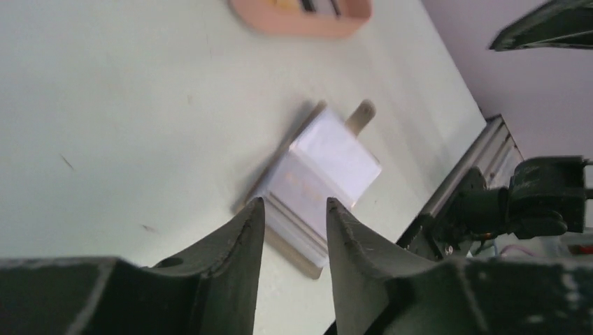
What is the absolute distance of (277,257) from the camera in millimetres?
273

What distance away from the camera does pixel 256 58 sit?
0.32 meters

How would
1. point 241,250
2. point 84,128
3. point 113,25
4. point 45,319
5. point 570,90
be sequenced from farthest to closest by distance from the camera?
point 570,90 → point 113,25 → point 84,128 → point 241,250 → point 45,319

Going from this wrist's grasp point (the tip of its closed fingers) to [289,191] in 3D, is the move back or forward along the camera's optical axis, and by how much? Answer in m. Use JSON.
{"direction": "forward", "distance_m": 0.122}

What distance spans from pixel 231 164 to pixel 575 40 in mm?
244

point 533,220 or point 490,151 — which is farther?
point 490,151

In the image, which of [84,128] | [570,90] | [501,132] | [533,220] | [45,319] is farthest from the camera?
[501,132]

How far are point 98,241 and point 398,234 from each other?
0.31m

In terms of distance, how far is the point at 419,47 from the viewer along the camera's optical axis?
519 millimetres

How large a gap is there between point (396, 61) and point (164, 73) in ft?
1.15

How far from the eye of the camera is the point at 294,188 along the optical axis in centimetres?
27.6

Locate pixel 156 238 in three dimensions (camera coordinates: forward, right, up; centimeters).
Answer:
(22.3, -10.5, -5.2)

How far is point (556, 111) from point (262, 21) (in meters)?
0.60

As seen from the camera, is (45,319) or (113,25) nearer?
(45,319)

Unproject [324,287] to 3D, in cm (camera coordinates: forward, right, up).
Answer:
(29.2, 2.5, -11.6)

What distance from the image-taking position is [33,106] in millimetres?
202

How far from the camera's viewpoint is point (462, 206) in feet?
1.40

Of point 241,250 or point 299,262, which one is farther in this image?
point 299,262

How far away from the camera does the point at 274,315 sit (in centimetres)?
25.7

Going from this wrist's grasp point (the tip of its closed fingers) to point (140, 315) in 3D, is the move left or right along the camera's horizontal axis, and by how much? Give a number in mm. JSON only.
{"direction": "left", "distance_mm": 19}

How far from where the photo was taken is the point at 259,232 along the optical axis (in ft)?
0.40

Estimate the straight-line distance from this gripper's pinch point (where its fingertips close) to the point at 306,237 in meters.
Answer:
0.12

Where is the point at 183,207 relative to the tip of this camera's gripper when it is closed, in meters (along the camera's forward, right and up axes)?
(0.089, -0.090, -0.013)

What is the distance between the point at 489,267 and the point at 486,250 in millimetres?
527

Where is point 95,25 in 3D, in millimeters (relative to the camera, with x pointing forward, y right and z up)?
(237, -161, 114)

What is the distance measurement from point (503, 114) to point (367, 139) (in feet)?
1.44

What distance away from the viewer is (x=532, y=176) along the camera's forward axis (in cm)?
35.7
